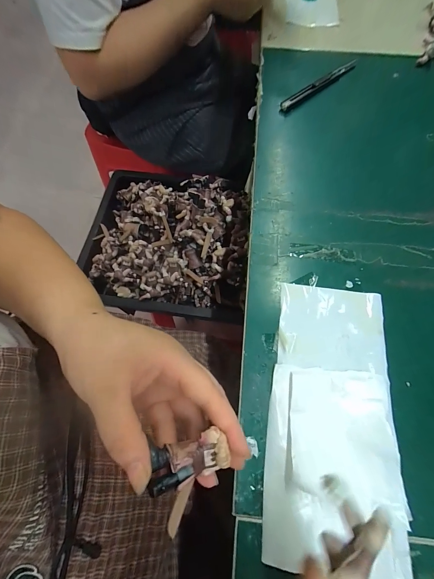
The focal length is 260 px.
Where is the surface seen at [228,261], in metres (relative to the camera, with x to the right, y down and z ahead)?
(0.020, -0.047, 0.439)

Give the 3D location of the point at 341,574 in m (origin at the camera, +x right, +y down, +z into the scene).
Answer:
(0.057, 0.130, 0.119)

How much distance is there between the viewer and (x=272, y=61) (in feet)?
1.423

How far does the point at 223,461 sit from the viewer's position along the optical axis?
0.167m

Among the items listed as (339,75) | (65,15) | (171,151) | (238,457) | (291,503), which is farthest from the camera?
(171,151)

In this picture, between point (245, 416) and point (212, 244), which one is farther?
point (212, 244)

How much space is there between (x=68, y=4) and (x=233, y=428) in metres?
0.546

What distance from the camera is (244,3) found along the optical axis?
0.388m

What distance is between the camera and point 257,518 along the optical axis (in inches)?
7.72

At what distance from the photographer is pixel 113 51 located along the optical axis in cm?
40.5

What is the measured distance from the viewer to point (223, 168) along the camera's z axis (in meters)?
0.665

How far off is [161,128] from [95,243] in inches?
12.35

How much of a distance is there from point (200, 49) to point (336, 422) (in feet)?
2.258

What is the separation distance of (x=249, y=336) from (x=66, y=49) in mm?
481

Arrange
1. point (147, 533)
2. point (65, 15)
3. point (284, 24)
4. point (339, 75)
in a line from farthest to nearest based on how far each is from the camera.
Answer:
point (284, 24), point (339, 75), point (65, 15), point (147, 533)

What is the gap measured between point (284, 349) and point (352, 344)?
0.210 ft

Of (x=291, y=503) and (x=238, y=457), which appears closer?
(x=238, y=457)

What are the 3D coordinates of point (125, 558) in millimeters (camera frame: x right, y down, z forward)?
(-90, 263, 256)

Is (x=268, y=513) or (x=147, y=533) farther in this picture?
(x=147, y=533)

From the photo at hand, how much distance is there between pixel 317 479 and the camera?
0.192m

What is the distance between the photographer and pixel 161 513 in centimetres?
29.3

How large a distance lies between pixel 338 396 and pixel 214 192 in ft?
1.242

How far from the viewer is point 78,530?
0.225 meters
